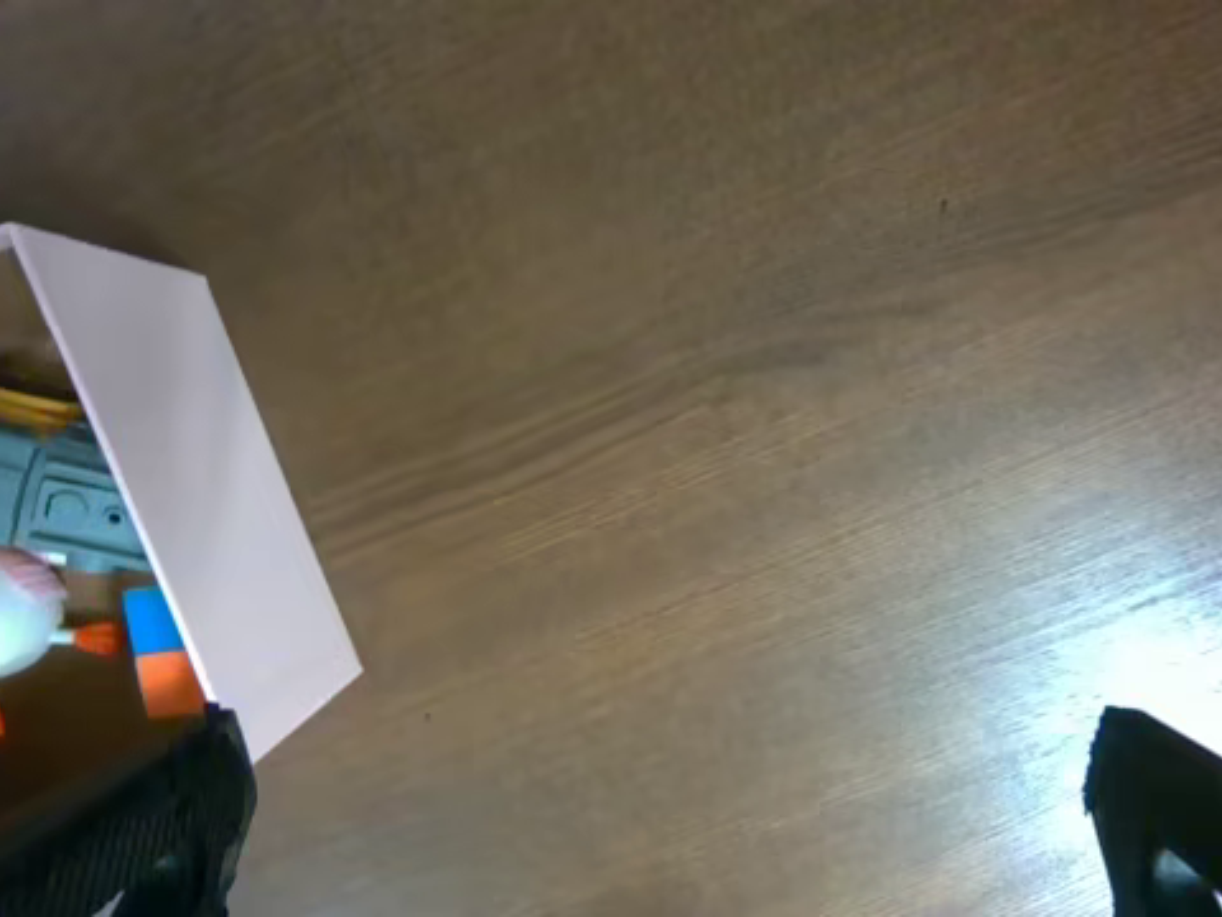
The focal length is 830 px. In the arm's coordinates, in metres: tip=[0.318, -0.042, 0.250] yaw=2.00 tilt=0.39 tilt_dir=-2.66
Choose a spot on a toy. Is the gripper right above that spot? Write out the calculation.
Toy: at (26, 492)
Spot straight below the gripper: (666, 515)
Error right in the image: about -0.222 m
Error up in the image: about 0.014 m
Image right, in the arm's axes = (cos(yaw), sin(yaw)) = (cos(2.00), sin(2.00)) = (-0.416, 0.909)
Image up, in the arm's axes = (-sin(yaw), cos(yaw)) = (-0.909, -0.416)
Move = error right * image right + error up * image up = -0.222 * (-0.416, 0.909) + 0.014 * (-0.909, -0.416) = (0.080, -0.208) m
Target = tip + move = (0.318, -0.042) + (0.080, -0.208) = (0.398, -0.250) m
Length of the move = sqrt(0.080^2 + (-0.208)^2) = 0.223 m
Lined up (within 0.02 m)? 0.223 >= 0.02, so no
